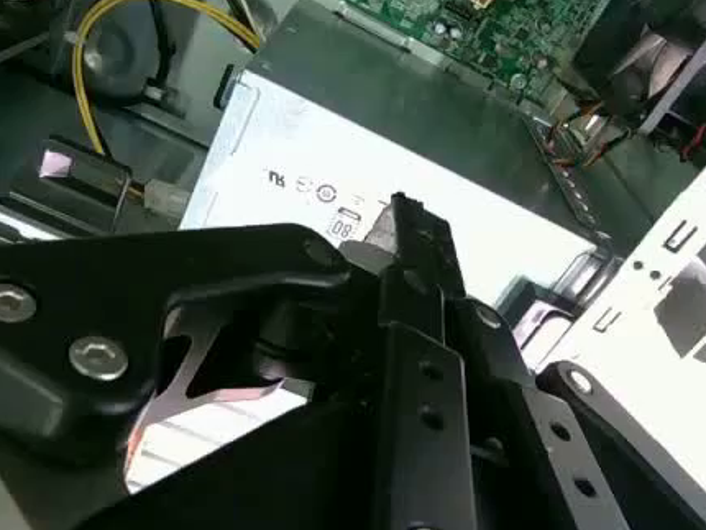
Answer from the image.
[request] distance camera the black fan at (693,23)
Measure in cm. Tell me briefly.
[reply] About 20.8 cm.
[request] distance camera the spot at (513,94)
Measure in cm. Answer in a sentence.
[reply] I'd say 34.6 cm.
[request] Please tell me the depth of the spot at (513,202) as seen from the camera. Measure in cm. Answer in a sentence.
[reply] It's 22.0 cm away.
